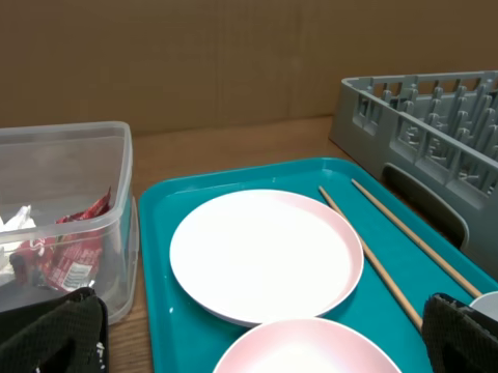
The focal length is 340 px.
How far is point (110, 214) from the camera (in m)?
0.23
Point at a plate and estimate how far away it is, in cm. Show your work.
Location: (268, 257)
Edges: (172, 270), (359, 241)
Apparent span = √((359 − 172)² + (270 − 241)²) = 189 px
Actual span ≈ 18.4 cm
Depth = focal length × actual span ÷ apparent span = 340 × 18.4 ÷ 189 = 33.1 cm
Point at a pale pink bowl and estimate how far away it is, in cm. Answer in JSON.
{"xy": [300, 345], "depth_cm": 22.8}
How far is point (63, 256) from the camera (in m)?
0.23
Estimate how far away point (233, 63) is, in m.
0.58
